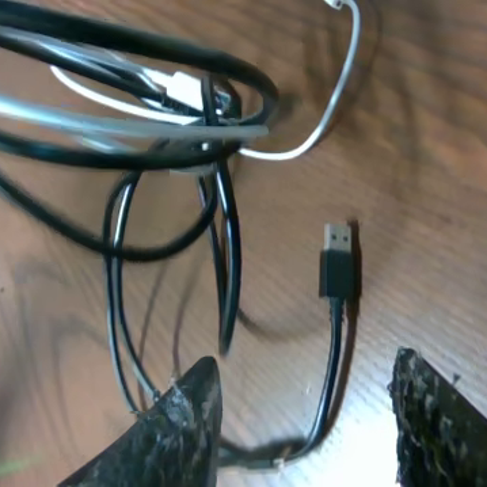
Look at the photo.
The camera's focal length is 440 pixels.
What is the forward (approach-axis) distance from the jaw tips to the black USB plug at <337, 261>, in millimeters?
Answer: 98
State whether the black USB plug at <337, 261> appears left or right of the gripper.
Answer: right
